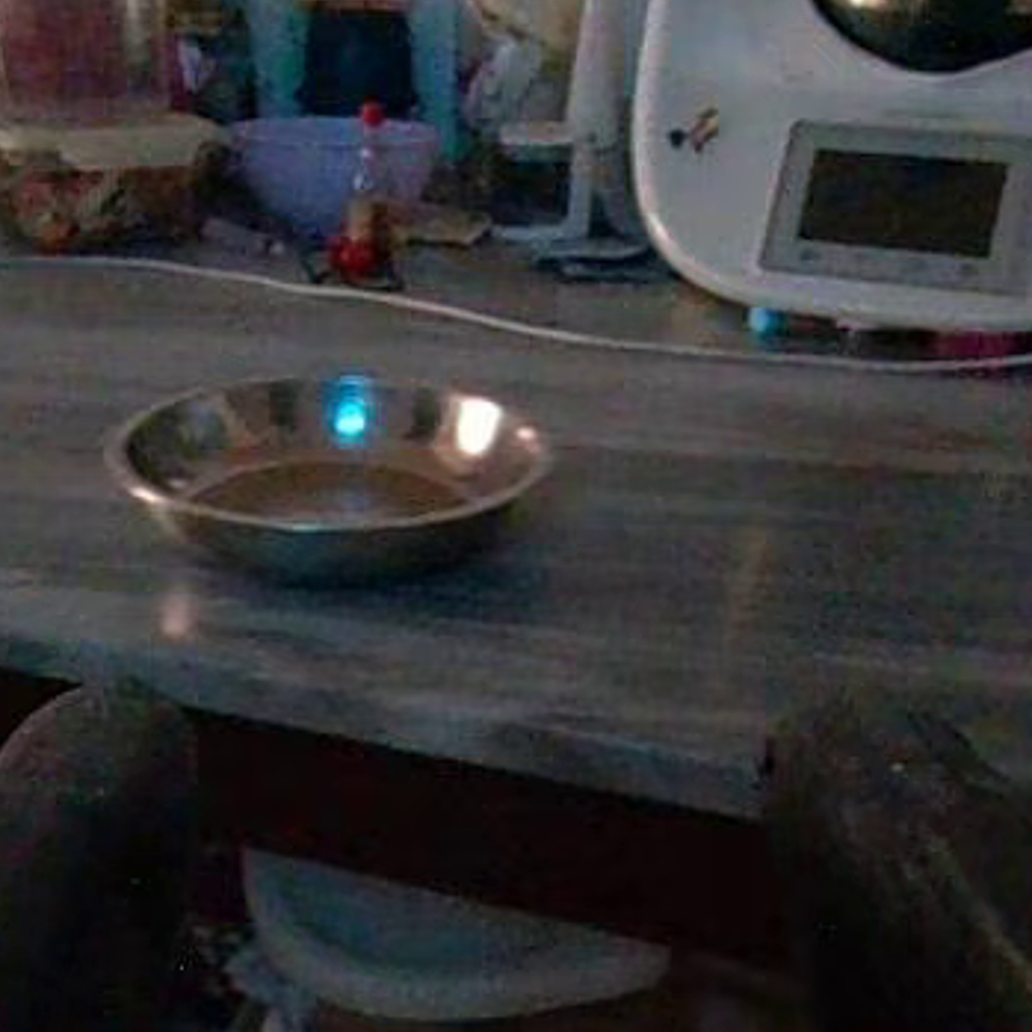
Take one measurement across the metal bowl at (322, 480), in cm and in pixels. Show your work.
True span ≈ 12.4 cm
Edges: (116, 480), (542, 480)
Apparent span = 542 − 116 = 426 px
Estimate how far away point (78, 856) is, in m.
0.07
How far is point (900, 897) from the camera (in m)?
0.08
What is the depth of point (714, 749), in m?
0.28
